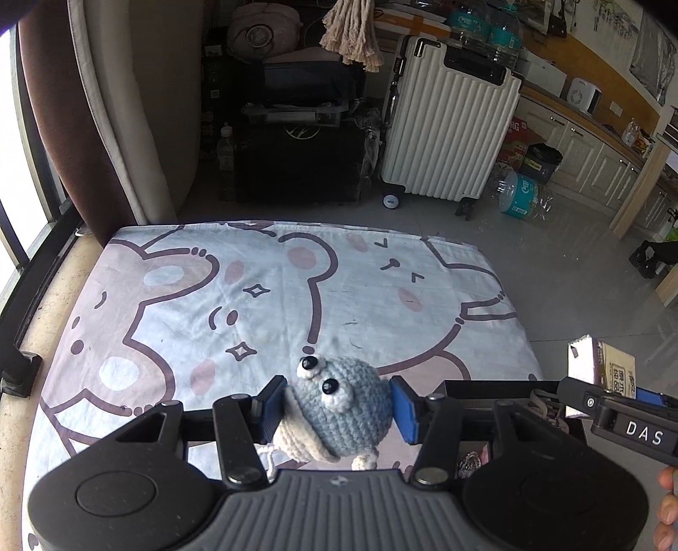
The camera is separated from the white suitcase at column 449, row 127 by 0.75m.
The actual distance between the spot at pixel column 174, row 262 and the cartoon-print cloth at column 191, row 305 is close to 0.10m.
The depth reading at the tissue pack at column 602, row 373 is 0.15m.
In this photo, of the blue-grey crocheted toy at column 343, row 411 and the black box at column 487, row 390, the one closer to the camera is the blue-grey crocheted toy.
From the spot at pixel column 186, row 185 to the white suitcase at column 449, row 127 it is 0.74m.
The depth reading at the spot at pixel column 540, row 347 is 0.67m.
